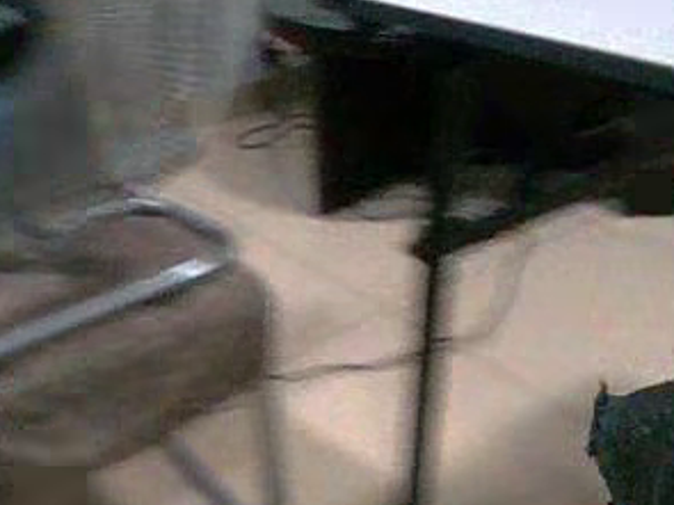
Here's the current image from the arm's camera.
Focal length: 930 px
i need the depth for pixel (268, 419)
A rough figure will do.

Looks like 0.94 m.

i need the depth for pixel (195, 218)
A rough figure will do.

Looks like 0.97 m.

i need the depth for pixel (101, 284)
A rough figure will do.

Looks like 0.87 m.

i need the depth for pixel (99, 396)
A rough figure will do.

Looks like 0.80 m.

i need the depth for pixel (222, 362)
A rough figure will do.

Looks like 0.86 m.

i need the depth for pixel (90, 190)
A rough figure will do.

Looks like 0.87 m.

